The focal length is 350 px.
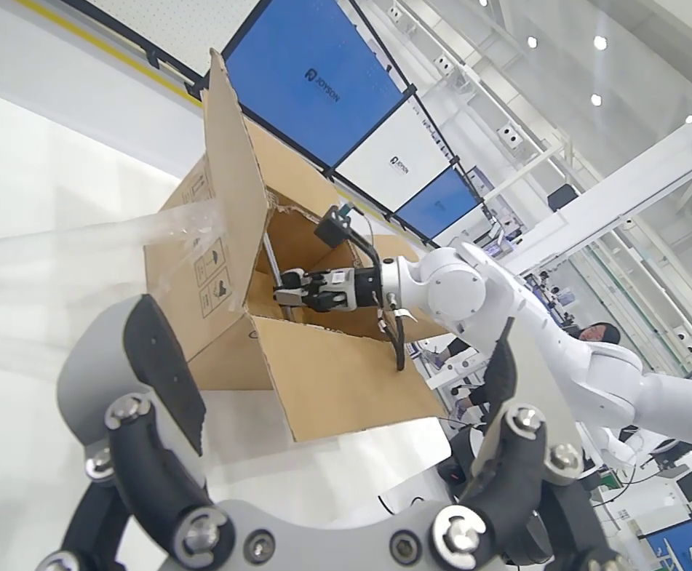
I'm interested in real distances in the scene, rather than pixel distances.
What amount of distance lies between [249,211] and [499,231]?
6.070m

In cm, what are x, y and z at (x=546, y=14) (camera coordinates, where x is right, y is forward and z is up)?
(321.2, 555.8, 435.0)

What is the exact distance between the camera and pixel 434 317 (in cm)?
47.1

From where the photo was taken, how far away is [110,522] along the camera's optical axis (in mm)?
72

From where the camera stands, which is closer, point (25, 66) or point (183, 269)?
point (183, 269)

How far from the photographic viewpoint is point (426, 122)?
3.491 meters

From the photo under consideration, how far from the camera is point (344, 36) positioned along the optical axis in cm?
248.1

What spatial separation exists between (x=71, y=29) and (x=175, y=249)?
2172 millimetres

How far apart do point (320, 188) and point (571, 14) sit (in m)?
6.949

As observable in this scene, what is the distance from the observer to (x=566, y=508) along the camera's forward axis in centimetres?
7.2

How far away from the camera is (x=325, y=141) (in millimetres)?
3176

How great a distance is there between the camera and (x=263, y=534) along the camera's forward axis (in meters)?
0.059

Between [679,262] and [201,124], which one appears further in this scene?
[679,262]

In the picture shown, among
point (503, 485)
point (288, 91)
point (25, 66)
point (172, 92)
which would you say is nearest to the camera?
point (503, 485)

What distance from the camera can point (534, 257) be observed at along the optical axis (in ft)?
18.915

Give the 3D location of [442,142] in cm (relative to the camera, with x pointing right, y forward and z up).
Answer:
(103.2, 380.2, 153.0)

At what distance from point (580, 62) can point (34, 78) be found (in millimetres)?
7148

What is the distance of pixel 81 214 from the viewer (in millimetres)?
418

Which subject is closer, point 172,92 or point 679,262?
point 172,92

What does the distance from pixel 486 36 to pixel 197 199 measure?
802.4cm

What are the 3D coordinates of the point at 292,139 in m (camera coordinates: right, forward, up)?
(-0.461, 3.015, 1.257)

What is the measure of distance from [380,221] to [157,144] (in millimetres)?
2963

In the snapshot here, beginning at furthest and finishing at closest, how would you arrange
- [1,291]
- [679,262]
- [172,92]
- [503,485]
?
[679,262]
[172,92]
[1,291]
[503,485]
